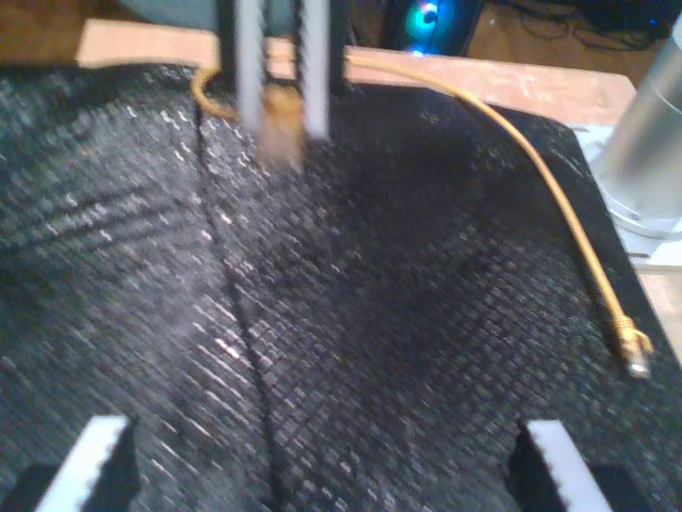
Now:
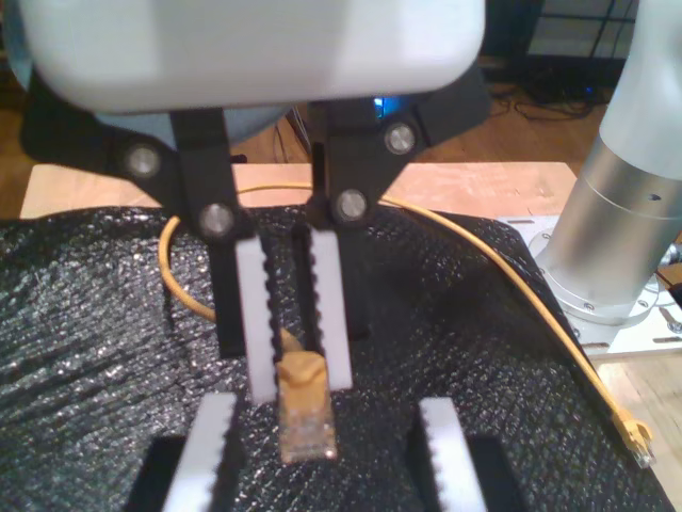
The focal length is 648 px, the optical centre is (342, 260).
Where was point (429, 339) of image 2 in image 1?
[473, 223]
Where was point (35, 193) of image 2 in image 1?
[92, 42]
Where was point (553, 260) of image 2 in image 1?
[604, 169]
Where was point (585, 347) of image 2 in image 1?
[629, 256]
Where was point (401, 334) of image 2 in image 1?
[445, 215]
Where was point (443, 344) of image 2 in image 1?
[487, 229]
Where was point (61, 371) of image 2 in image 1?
[115, 207]
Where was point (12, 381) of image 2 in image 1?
[68, 210]
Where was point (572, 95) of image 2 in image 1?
[635, 26]
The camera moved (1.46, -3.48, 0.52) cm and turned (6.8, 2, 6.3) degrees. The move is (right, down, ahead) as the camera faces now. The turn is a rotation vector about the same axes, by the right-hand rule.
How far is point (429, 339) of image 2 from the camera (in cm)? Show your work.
In image 1: (473, 223)
Lens distortion: small
Without the rotation = (473, 223) rotated by (-6.8, -2, -6.3) degrees = (449, 287)
Disparity in y = 287 − 339 = -52 px
Pixels from centre = 287 − 260 = 27 px
Depth = (focal length × move down − pixels from centre × move ahead) / disparity = (648 × (-3.48) − 27 × 0.52) / (-52) = (-2255.04 − 14.04) / (-52) = -2269.08 / (-52) = 43.6 cm
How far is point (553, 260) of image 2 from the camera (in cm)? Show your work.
In image 1: (604, 169)
Lens distortion: small
Without the rotation = (604, 169) rotated by (-6.8, -2, -6.3) degrees = (568, 221)
Disparity in y = 221 − 260 = -39 px
Pixels from centre = 221 − 260 = -39 px
Depth = (focal length × move down − pixels from centre × move ahead) / disparity = (648 × (-3.48) − (-39) × 0.52) / (-39) = (-2255.04 − (-20.28)) / (-39) = -2234.76 / (-39) = 57.3 cm
